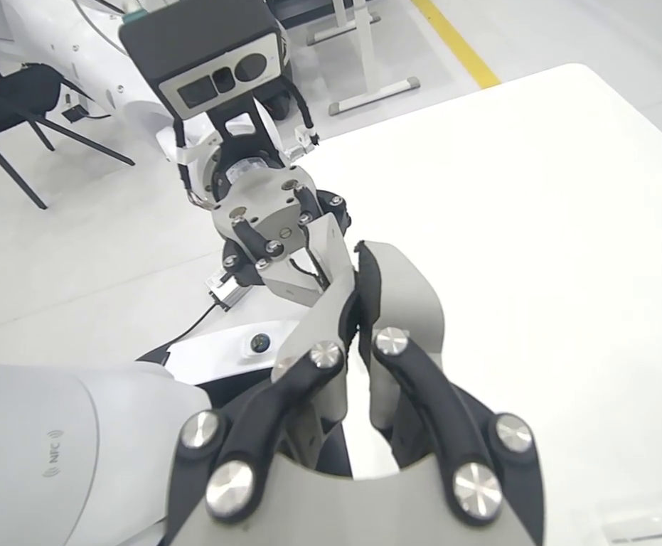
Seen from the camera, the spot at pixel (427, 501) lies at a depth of 5.5 cm.
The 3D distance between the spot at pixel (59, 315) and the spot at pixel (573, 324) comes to 189.1 cm.
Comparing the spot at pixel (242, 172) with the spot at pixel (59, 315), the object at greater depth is the spot at pixel (59, 315).
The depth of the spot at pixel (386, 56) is 175.7 cm.
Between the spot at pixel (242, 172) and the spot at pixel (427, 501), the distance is 22.5 cm.
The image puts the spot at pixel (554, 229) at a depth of 42.0 cm.
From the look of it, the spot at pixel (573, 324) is 36.2 cm from the camera.
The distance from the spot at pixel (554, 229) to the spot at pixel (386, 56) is 177.0 cm.
